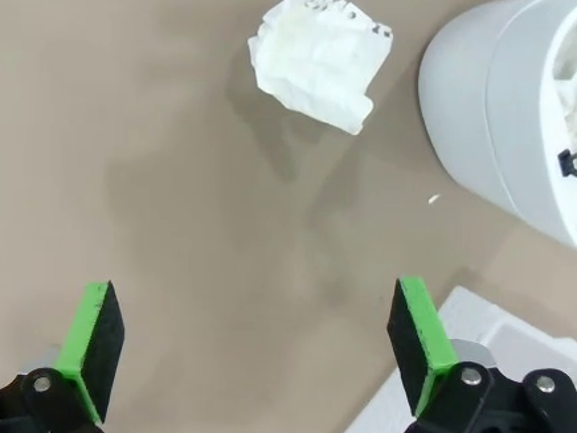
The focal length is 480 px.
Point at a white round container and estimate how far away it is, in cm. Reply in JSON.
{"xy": [492, 114], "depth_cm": 21.8}
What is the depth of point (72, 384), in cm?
9.8
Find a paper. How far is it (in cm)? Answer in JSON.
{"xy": [319, 50], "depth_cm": 27.3}
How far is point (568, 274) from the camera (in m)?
0.36
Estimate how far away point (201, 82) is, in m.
0.29
